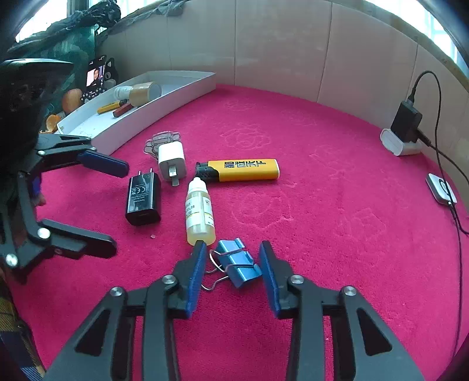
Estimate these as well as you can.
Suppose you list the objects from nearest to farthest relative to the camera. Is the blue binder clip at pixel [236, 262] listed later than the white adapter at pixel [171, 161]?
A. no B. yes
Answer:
A
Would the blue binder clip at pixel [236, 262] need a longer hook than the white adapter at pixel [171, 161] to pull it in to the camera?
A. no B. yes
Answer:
A
